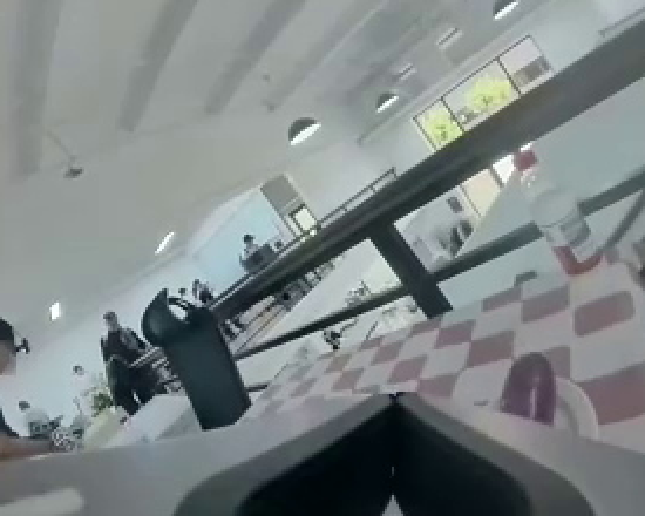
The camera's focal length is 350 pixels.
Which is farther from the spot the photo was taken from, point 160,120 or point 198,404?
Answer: point 160,120
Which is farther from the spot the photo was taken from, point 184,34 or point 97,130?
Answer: point 97,130
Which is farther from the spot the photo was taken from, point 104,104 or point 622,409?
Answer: point 104,104
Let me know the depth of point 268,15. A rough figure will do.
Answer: 4.0 meters
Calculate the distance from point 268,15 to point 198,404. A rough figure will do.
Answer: 4.5 meters
